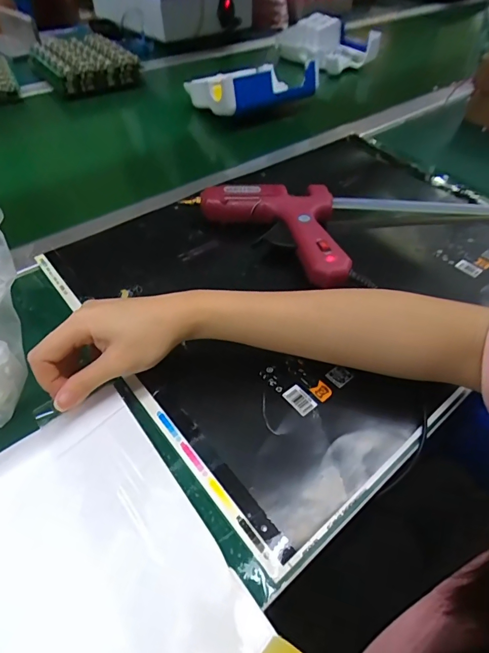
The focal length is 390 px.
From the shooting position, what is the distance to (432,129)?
71.1 centimetres

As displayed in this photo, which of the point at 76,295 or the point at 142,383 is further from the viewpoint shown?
the point at 76,295

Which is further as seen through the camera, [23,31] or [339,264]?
[23,31]

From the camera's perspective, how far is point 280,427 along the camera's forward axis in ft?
0.95

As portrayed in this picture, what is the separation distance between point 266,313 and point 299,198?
0.678 feet

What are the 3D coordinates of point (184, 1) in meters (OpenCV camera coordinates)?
(-0.124, -0.667, 0.810)

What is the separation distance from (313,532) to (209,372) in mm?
136

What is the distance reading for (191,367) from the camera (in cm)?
31.7

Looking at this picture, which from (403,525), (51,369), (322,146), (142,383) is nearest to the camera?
(51,369)

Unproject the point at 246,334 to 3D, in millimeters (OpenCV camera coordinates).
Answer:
(1, 6, 287)

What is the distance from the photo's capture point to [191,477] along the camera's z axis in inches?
10.37

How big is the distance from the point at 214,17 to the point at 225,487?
3.345 ft

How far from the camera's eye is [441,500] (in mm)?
426

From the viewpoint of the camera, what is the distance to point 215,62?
831 mm

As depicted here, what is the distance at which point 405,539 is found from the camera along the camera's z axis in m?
0.40

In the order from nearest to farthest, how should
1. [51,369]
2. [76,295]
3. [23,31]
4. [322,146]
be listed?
[51,369] → [76,295] → [322,146] → [23,31]

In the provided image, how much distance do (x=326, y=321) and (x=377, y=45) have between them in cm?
80.6

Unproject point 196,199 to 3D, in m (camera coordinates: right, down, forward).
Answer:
(-0.054, -0.141, 0.440)

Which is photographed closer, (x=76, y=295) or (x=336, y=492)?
(x=336, y=492)

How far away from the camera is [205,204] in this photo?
1.408 feet

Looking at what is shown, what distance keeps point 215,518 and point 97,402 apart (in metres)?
0.12

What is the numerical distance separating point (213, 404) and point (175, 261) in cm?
17.1

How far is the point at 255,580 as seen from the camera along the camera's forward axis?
0.23 meters
